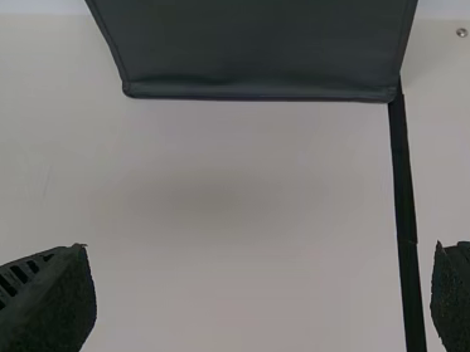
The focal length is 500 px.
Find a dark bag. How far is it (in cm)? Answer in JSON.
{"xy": [209, 11], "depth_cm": 43.7}
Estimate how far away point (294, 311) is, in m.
0.439
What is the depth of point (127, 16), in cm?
44.4
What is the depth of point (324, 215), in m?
0.479
